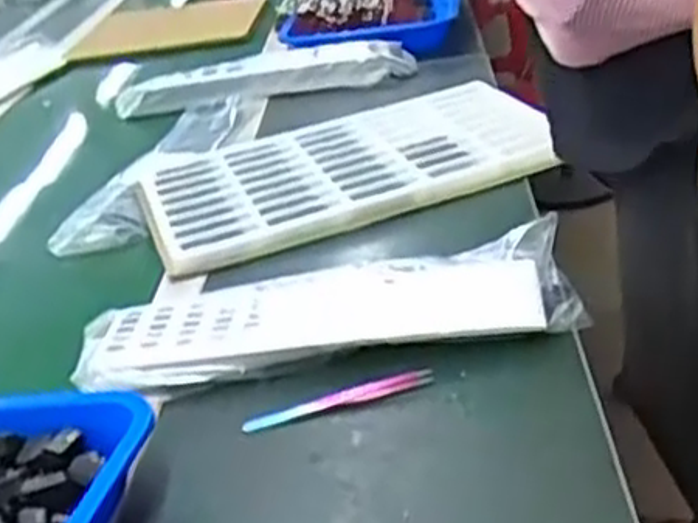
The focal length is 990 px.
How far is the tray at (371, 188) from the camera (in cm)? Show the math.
Edge pixels: (149, 231), (544, 116)
Real span: about 42.3 cm
Span in pixels = sqrt((544 - 149)^2 + (231 - 116)^2) = 411 px
Depth = focal length * real span / span in pixels = 990 * 42.3 / 411 = 101.9 cm
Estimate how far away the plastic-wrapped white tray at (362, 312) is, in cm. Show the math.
Edge pixels: (72, 380), (564, 273)
Real span: about 37.5 cm
Span in pixels = sqrt((564 - 72)^2 + (380 - 273)^2) = 504 px
Depth = focal length * real span / span in pixels = 990 * 37.5 / 504 = 73.7 cm
